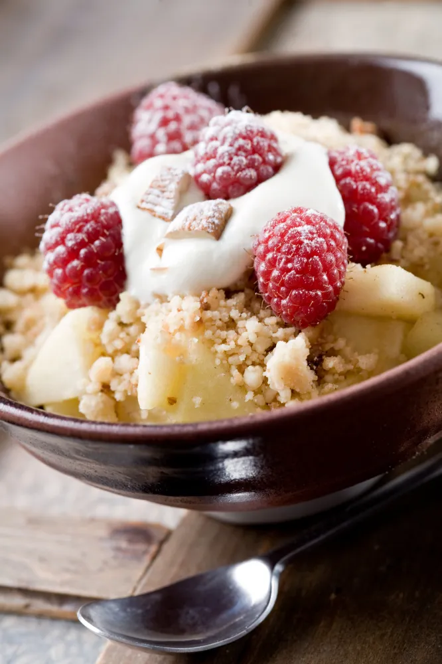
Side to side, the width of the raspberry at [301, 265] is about 1.9 centimetres.
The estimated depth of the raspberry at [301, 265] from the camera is 23.3 centimetres.
